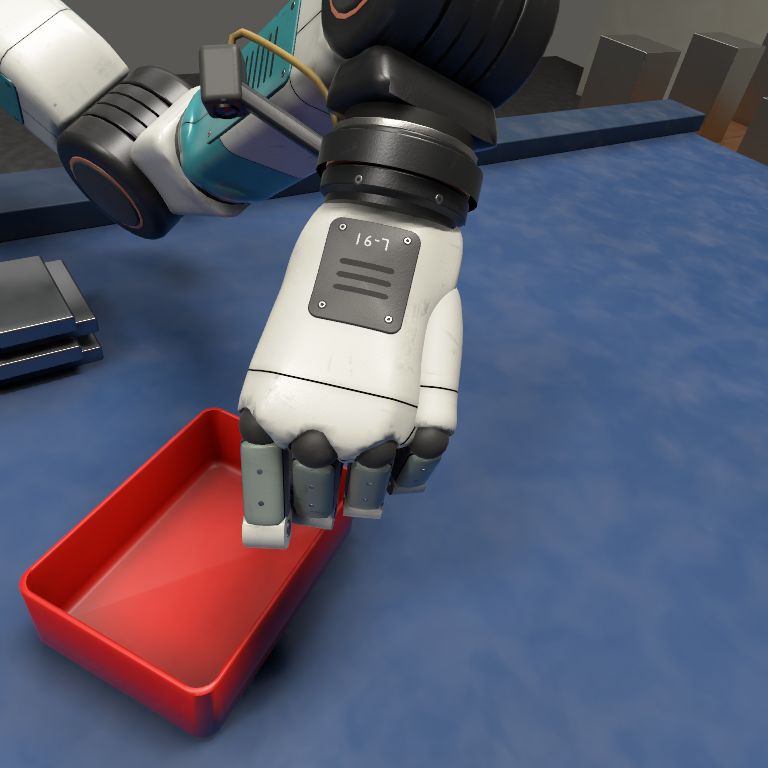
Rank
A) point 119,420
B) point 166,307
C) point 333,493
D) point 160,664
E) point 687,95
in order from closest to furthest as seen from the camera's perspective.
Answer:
point 333,493 < point 160,664 < point 119,420 < point 166,307 < point 687,95

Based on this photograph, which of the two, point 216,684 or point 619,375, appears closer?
point 216,684

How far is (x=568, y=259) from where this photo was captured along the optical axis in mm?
729

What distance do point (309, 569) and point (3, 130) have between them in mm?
3218

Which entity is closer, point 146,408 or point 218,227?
point 146,408

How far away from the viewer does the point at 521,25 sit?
0.242 metres

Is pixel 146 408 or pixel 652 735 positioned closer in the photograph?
pixel 652 735

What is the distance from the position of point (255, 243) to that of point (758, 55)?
207.8 cm

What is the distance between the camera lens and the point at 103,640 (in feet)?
0.946

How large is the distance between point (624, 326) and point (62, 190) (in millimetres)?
560

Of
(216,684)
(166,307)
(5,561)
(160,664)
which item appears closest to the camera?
(216,684)

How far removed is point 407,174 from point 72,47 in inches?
14.20

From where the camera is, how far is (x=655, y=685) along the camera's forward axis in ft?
1.185

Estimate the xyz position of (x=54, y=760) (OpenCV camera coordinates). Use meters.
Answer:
(-0.149, 0.170, 0.295)

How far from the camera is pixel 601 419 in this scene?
1.730 ft

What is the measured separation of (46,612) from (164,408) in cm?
19.1

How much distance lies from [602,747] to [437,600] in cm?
11.1

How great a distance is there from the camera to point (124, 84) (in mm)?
473

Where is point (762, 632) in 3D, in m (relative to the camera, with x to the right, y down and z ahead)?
(0.230, 0.151, 0.397)

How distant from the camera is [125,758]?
0.981 feet

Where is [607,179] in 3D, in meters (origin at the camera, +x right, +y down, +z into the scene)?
(0.318, -0.291, 0.929)

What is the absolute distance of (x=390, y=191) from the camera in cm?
23.3

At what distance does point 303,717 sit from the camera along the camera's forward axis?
0.323 meters
